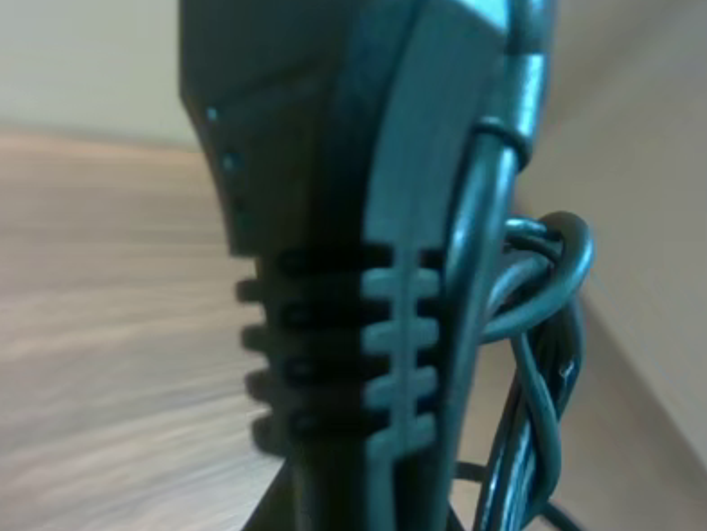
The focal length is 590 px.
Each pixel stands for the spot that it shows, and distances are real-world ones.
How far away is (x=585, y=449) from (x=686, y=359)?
0.833ft

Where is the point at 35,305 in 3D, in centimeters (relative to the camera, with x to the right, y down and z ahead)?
(-19.2, 2.4, 35.4)

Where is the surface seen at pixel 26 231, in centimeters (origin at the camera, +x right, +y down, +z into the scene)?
(-21.3, -2.2, 37.9)

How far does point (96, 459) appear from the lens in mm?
323

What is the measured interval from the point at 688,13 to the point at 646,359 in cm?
45.2

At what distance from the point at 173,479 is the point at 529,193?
0.703m

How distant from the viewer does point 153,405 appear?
1.184ft

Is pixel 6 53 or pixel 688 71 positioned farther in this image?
pixel 688 71

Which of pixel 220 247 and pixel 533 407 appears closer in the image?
pixel 533 407

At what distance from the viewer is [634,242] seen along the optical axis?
0.789 meters

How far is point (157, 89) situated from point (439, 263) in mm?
453

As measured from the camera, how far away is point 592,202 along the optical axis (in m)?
0.824

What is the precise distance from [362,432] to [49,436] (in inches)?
12.47

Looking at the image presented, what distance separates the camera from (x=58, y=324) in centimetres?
35.5

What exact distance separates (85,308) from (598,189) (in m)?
0.695

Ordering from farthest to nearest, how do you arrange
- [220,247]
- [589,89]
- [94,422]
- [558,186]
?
[558,186]
[589,89]
[220,247]
[94,422]

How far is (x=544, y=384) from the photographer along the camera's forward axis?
0.145 metres

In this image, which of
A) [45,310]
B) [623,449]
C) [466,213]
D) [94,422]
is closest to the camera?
[466,213]

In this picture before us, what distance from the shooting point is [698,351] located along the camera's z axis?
0.744 metres

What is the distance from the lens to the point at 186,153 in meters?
0.514

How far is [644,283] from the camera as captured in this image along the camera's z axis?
30.87 inches

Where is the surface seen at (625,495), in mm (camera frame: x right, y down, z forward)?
(279, 236, 598)
